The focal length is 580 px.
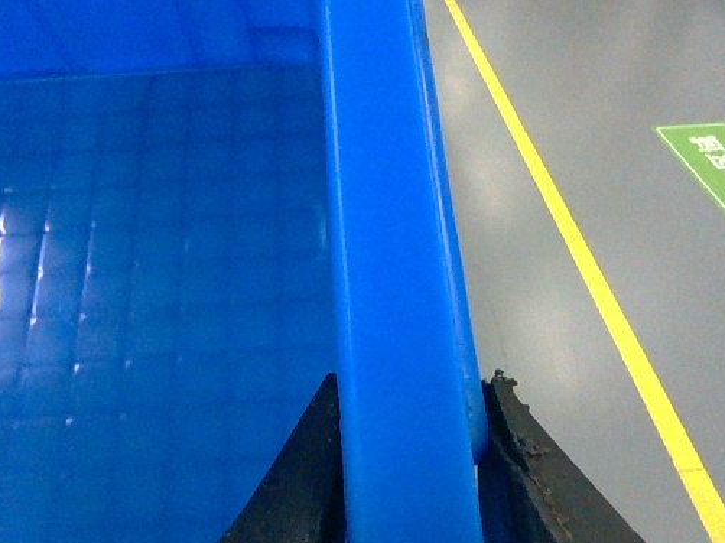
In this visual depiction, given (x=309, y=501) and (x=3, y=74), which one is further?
(x=3, y=74)

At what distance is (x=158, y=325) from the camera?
238 mm

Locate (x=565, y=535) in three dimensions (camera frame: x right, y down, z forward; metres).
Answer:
(0.023, 0.029, 0.065)

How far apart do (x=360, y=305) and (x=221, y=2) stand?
0.214 m

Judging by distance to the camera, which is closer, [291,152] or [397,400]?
[397,400]

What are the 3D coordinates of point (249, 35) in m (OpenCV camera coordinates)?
(-0.053, -0.112, 0.267)

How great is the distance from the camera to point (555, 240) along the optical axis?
1.602 metres

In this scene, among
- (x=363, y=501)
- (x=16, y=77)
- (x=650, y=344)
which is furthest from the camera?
(x=650, y=344)

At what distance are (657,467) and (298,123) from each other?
1.173 m

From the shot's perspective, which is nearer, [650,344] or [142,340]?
[142,340]

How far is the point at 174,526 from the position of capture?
0.211m

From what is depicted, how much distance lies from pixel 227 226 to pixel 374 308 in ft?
0.625

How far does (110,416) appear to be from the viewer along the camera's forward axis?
22.4 centimetres

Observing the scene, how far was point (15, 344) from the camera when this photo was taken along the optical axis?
0.236m

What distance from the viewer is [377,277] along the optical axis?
0.078m

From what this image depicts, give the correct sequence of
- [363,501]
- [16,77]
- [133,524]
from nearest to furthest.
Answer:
[363,501], [133,524], [16,77]

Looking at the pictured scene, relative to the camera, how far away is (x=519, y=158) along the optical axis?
1863 millimetres

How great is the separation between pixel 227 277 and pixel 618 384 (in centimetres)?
124.1

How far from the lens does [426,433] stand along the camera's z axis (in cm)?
7.2

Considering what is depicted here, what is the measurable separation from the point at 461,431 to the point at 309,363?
16.9 centimetres

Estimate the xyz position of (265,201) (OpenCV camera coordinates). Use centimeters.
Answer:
(-4.4, -3.2, 26.0)

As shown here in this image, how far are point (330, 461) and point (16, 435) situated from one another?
0.202 m

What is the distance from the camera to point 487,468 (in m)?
0.076
